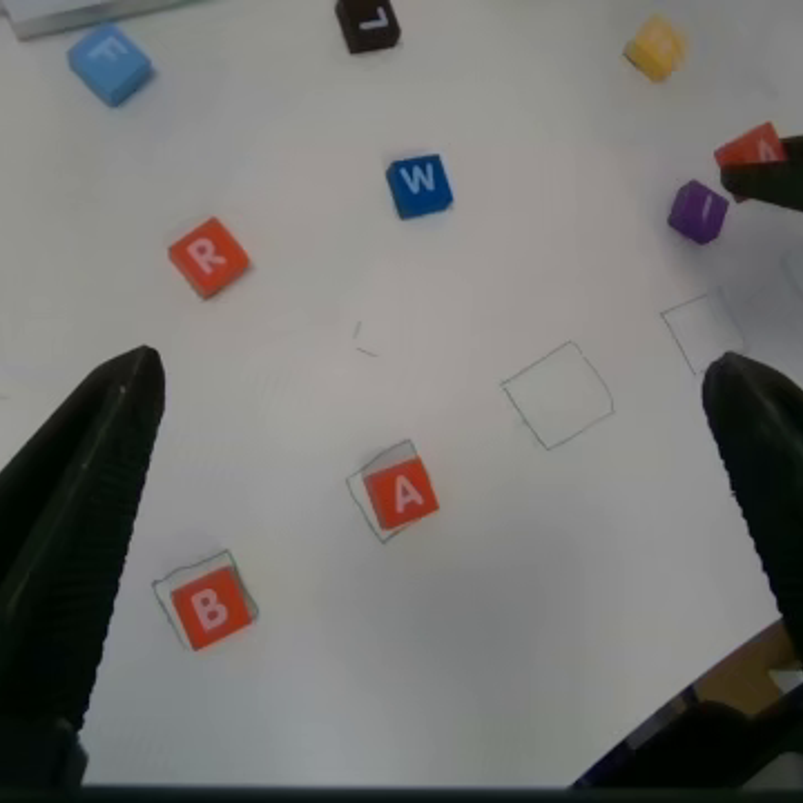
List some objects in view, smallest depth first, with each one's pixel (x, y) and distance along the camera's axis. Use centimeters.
1. blue letter cube: [108, 61], 36.9 cm
2. blue letter cube: [420, 186], 40.5 cm
3. purple letter cube: [699, 213], 45.6 cm
4. yellow letter cube: [656, 50], 46.9 cm

